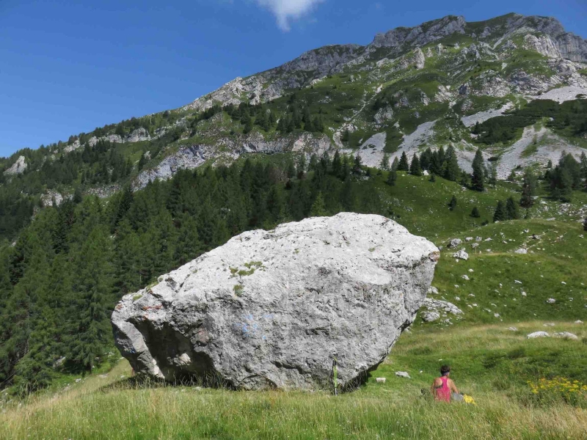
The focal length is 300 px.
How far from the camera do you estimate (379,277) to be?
38.7 ft

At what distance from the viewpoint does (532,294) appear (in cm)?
3231

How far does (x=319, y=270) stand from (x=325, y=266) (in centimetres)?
28

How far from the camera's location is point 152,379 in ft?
39.9

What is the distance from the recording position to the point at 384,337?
11594 mm

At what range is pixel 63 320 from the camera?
141 ft

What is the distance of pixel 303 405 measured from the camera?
24.1 feet

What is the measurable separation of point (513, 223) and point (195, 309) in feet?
194

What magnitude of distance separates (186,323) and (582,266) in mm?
46303

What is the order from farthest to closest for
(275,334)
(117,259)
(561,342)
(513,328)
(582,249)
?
(117,259), (582,249), (513,328), (561,342), (275,334)

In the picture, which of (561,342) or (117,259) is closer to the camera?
(561,342)

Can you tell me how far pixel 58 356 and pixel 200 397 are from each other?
149 feet

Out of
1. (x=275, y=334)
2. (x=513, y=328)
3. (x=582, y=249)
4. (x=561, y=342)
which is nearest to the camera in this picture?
(x=275, y=334)

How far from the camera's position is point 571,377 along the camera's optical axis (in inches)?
460

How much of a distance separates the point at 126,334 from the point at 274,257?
21.1ft

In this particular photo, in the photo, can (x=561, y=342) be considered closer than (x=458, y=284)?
Yes

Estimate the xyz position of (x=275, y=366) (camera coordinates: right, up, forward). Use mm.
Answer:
(-653, -5320, 11008)

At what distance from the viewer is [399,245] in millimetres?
13117

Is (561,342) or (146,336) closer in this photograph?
(146,336)

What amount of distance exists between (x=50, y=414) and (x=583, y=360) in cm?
1852

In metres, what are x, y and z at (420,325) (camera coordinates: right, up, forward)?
(11.22, -9.33, 26.84)

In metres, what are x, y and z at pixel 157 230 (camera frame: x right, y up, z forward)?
(-30.13, -2.36, 67.06)

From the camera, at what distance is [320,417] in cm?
634
